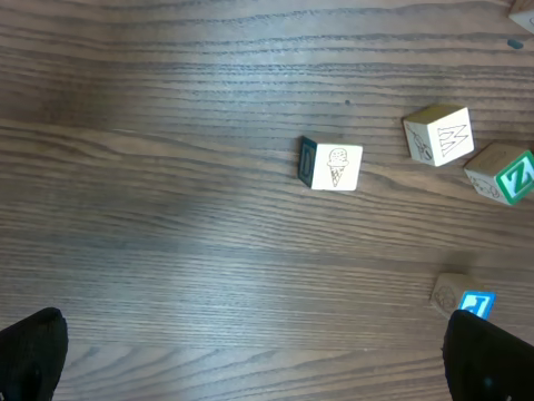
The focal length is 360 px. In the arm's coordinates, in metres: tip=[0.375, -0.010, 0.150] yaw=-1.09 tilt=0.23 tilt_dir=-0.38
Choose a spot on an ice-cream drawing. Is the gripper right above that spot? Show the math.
Ice-cream drawing: pixel (339, 155)
Where the gripper would land: (207, 181)
Error right in the image: about 0.080 m
Error up in the image: about 0.021 m
Image right, in the arm's axes = (cos(yaw), sin(yaw)) = (cos(-1.09), sin(-1.09)) = (0.462, -0.887)
Image up, in the arm's axes = (-sin(yaw), cos(yaw)) = (0.887, 0.462)
Move = error right * image right + error up * image up = 0.080 * (0.462, -0.887) + 0.021 * (0.887, 0.462) = (0.056, -0.061) m
New position = tip + move = (0.375, -0.010) + (0.056, -0.061) = (0.431, -0.071) m
Distance to move = sqrt(0.056^2 + (-0.061)^2) = 0.083 m
Lined up (within 0.02 m)? 0.083 >= 0.02, so no
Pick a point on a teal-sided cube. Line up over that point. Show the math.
Teal-sided cube: pixel (505, 174)
Where the gripper would land: (207, 181)
Error right in the image: about 0.204 m
Error up in the image: about 0.005 m
Image right, in the arm's axes = (cos(yaw), sin(yaw)) = (cos(-1.09), sin(-1.09)) = (0.462, -0.887)
Image up, in the arm's axes = (-sin(yaw), cos(yaw)) = (0.887, 0.462)
Move = error right * image right + error up * image up = 0.204 * (0.462, -0.887) + 0.005 * (0.887, 0.462) = (0.099, -0.179) m
New position = tip + move = (0.375, -0.010) + (0.099, -0.179) = (0.474, -0.189) m
Distance to move = sqrt(0.099^2 + (-0.179)^2) = 0.205 m
Lined up to begin with (within 0.02 m)? 0.205 >= 0.02, so no
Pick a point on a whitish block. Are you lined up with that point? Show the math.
Whitish block: pixel (438, 127)
Where the gripper would land: (207, 181)
Error right in the image: about 0.146 m
Error up in the image: about 0.038 m
Image right, in the arm's axes = (cos(yaw), sin(yaw)) = (cos(-1.09), sin(-1.09)) = (0.462, -0.887)
Image up, in the arm's axes = (-sin(yaw), cos(yaw)) = (0.887, 0.462)
Move = error right * image right + error up * image up = 0.146 * (0.462, -0.887) + 0.038 * (0.887, 0.462) = (0.101, -0.112) m
New position = tip + move = (0.375, -0.010) + (0.101, -0.112) = (0.476, -0.122) m
Distance to move = sqrt(0.101^2 + (-0.112)^2) = 0.151 m
Lined up (within 0.02 m)? 0.151 >= 0.02, so no
